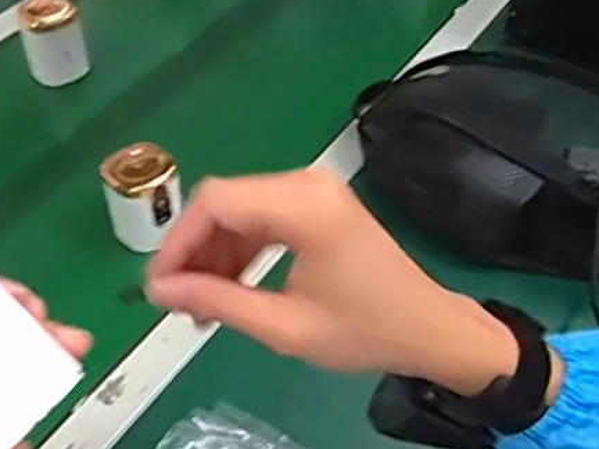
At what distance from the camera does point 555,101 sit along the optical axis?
77.4 centimetres

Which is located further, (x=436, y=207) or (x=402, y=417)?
(x=436, y=207)

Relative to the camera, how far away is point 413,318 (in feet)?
1.183

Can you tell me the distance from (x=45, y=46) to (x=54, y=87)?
56 mm

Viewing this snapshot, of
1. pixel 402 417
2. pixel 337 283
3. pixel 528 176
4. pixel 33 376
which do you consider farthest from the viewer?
pixel 528 176

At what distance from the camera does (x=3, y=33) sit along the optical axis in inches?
34.32

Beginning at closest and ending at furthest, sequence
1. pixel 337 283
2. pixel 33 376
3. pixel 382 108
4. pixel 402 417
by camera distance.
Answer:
pixel 33 376
pixel 337 283
pixel 402 417
pixel 382 108

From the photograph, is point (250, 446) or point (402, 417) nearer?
point (402, 417)

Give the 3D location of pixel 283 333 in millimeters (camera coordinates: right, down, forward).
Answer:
(-7, 48, 356)

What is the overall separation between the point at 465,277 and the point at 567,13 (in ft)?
1.212

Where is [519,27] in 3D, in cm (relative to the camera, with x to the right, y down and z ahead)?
(25.2, -22.5, 95.6)

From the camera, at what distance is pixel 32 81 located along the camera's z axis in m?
0.912

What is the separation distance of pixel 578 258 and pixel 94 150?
575mm

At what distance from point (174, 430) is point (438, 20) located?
0.726 m

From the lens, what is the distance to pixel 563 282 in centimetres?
67.5

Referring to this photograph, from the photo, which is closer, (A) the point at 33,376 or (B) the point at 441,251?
(A) the point at 33,376

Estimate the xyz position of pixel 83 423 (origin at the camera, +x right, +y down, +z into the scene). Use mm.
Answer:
(-154, 143, 572)

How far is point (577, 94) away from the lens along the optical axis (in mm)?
766

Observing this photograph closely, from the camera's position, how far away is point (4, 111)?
91.3 centimetres

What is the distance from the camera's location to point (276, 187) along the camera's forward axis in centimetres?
34.1

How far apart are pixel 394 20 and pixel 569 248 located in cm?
53.1

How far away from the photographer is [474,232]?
68.9 cm

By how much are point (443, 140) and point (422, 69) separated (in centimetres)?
12.2
